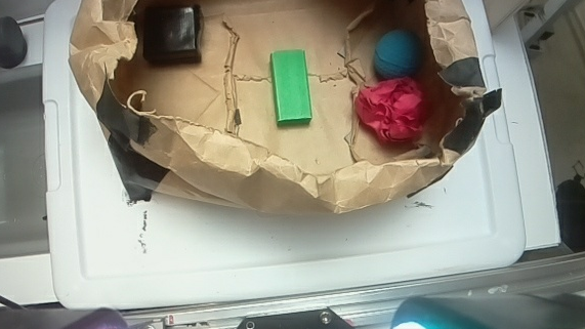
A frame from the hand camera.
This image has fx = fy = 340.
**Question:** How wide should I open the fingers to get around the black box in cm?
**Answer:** 5.0 centimetres

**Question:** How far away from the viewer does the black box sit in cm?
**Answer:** 28.2 centimetres

